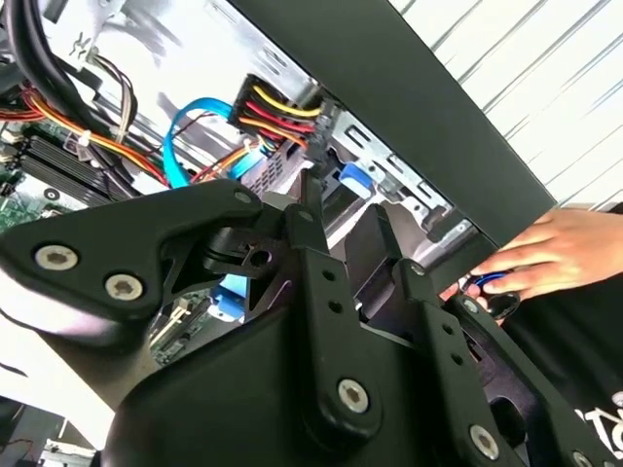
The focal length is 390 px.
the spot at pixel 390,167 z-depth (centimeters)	17.5
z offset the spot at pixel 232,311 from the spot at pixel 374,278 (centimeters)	9.8
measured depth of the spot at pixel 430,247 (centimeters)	20.8
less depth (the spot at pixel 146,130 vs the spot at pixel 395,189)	spot at pixel 395,189
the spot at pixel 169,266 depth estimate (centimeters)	9.2
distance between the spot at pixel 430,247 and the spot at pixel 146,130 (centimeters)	24.9
